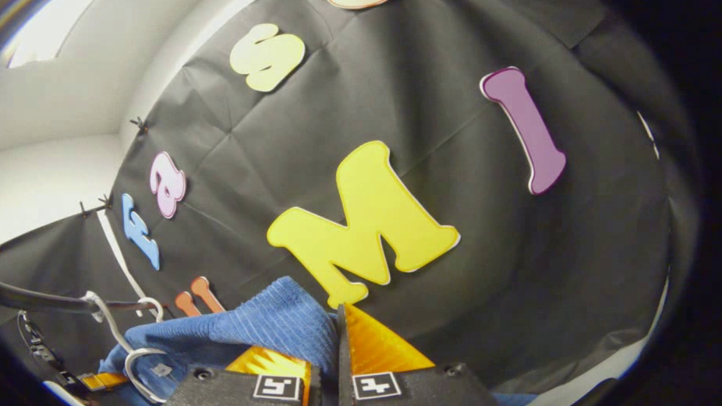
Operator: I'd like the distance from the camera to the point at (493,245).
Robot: 499 mm
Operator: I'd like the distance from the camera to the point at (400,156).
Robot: 513 mm
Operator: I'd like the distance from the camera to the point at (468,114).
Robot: 475 mm
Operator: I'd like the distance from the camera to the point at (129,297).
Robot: 623 mm
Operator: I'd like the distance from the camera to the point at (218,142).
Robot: 614 mm
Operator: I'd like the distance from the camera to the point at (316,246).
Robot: 556 mm
